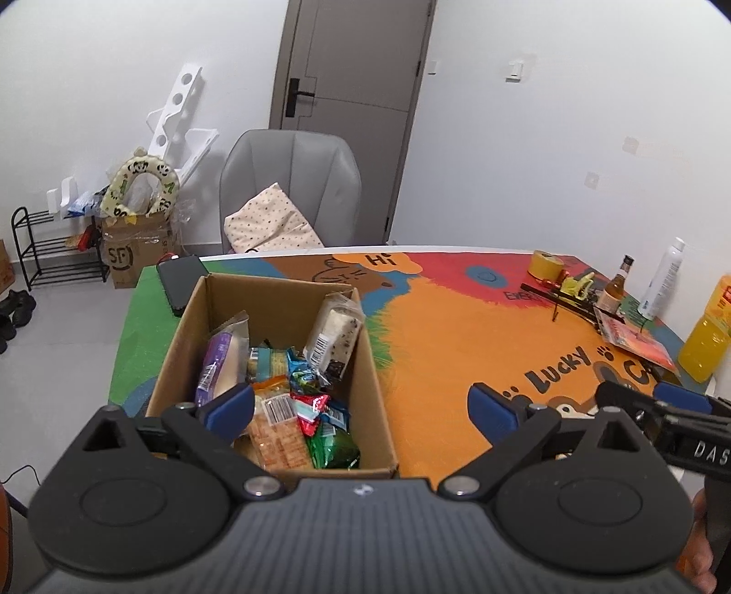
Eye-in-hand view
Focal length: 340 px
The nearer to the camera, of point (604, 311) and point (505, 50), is point (604, 311).
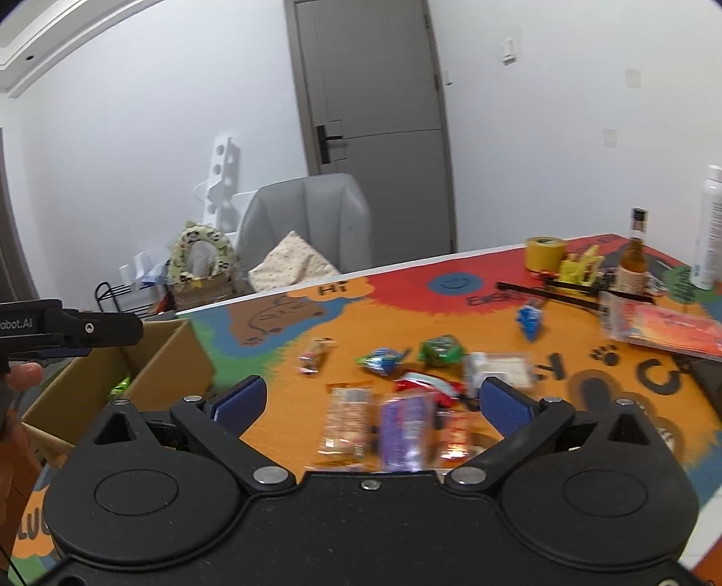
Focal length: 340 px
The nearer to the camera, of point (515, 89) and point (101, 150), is point (515, 89).
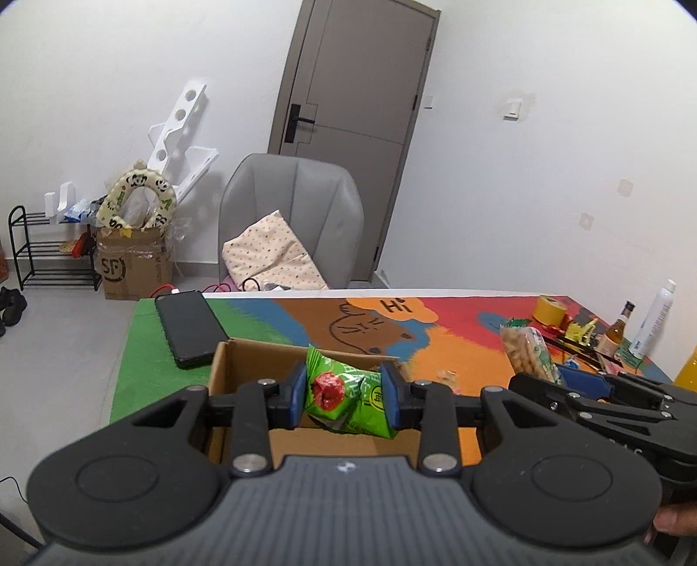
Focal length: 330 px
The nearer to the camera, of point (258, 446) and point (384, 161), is point (258, 446).
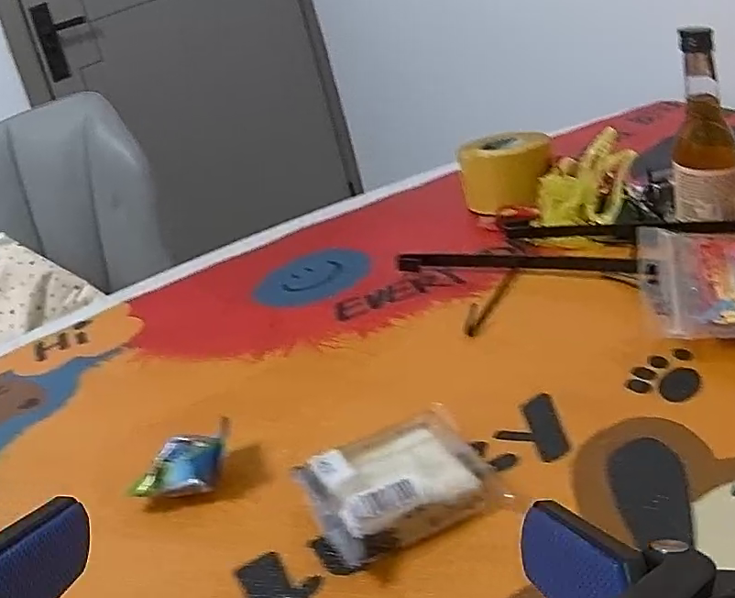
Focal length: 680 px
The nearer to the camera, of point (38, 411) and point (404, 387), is point (404, 387).
